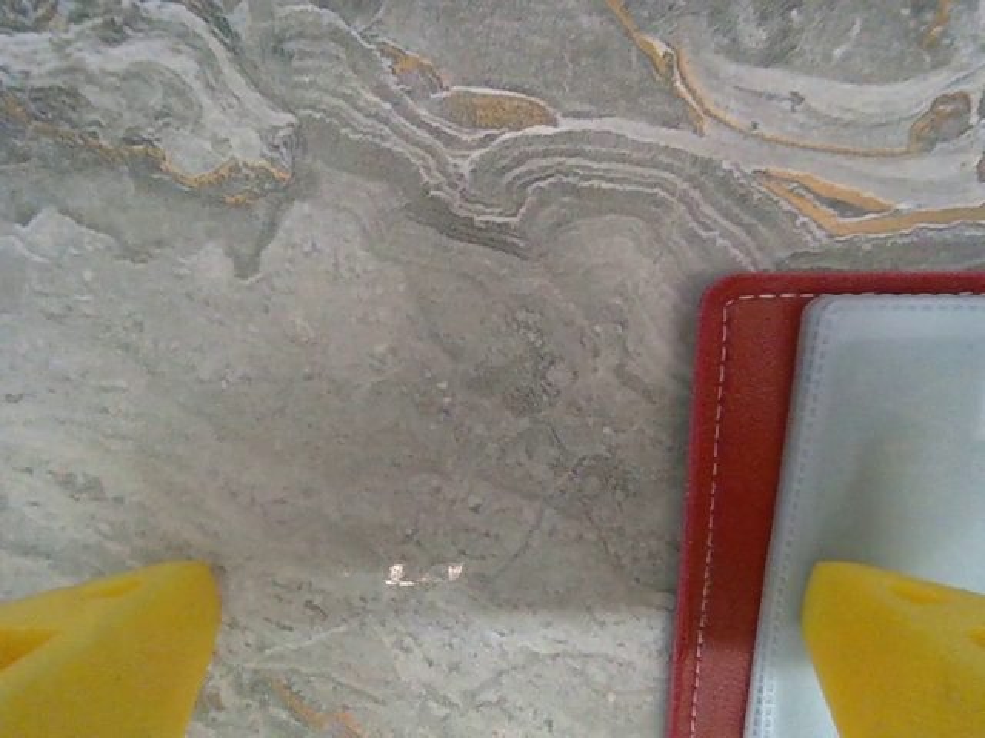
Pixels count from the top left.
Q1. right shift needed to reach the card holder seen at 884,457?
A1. Yes

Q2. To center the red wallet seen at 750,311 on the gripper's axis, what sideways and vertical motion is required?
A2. The sideways and vertical offset from the gripper's axis to the red wallet seen at 750,311 is 0.036 metres right and 0.041 metres up.

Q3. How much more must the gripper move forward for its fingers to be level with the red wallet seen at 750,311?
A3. Moving straight along its axis, the tool tip reaches the level of the red wallet seen at 750,311 after 0.017 metres.

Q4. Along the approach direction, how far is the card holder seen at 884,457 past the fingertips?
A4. Ignoring sideways offset, the card holder seen at 884,457 is ahead of the fingertips along the gripper's axis by 0.009 metres.

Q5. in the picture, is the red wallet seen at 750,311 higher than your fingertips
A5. Yes.

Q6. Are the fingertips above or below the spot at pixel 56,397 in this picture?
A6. The fingertips appear below the spot at pixel 56,397 in the picture.

